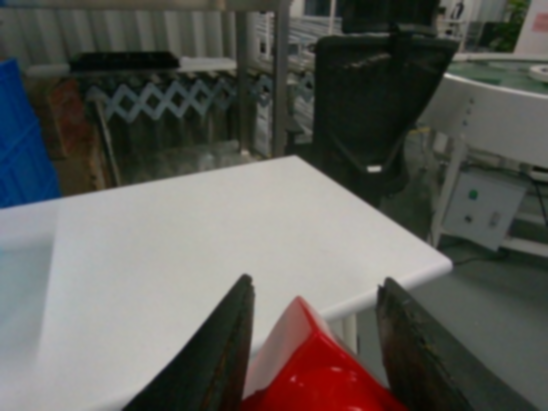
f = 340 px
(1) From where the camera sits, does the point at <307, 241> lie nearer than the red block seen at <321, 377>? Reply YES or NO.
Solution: NO
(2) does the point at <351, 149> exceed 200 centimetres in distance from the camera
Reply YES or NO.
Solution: NO
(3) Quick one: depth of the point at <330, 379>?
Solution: 7.4 centimetres
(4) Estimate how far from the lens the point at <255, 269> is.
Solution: 51.8 centimetres
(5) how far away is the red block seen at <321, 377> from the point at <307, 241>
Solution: 50.8 centimetres
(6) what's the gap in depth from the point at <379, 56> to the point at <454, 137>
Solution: 38.3 centimetres
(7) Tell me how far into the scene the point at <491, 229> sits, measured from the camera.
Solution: 153.3 centimetres
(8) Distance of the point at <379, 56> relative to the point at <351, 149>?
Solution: 34.6 centimetres
